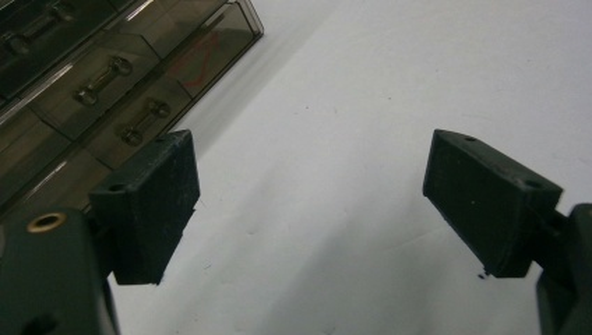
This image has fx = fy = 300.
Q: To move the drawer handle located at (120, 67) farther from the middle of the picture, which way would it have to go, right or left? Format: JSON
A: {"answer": "left"}
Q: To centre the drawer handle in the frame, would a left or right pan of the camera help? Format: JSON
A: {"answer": "left"}
